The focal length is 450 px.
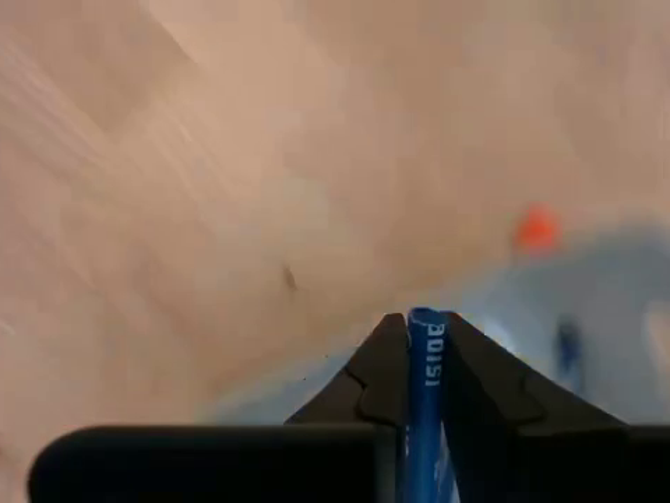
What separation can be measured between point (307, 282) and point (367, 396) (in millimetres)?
137

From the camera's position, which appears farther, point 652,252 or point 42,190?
point 652,252

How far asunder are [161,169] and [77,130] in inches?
1.44

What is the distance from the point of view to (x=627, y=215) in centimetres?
21.4

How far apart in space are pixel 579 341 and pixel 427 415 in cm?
15.9

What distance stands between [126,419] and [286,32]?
0.589 ft

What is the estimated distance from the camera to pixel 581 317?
0.688 feet

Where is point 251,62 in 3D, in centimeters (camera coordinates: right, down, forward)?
(-3.6, -8.3, 20.2)

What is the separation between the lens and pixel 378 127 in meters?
0.21

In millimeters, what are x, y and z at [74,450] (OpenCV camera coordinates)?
(-20, 15, 36)

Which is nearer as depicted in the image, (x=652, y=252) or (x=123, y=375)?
(x=123, y=375)

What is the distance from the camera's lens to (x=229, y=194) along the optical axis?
0.654 ft

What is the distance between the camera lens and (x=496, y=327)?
0.21 metres

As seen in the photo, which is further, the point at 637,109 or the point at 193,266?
the point at 637,109

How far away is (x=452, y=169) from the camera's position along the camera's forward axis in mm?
208

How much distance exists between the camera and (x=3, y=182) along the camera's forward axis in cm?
19.2

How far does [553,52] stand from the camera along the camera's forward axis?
21.5 cm
